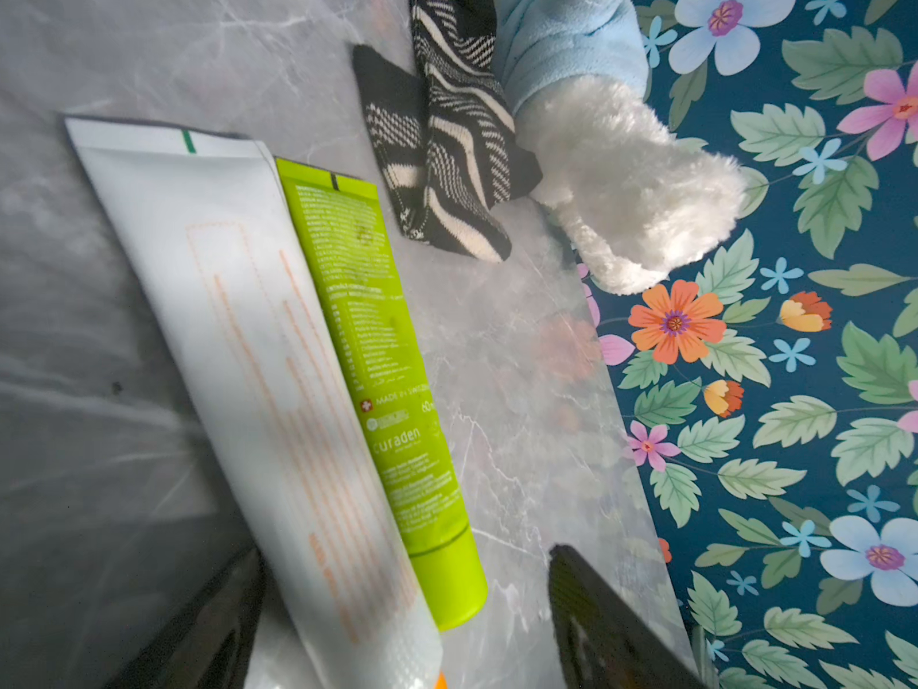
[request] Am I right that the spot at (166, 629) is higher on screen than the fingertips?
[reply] no
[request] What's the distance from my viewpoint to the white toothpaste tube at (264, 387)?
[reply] 9.2 cm
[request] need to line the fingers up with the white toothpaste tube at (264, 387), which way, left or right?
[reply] left
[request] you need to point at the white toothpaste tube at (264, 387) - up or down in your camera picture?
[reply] up
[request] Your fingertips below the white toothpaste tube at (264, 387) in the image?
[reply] yes
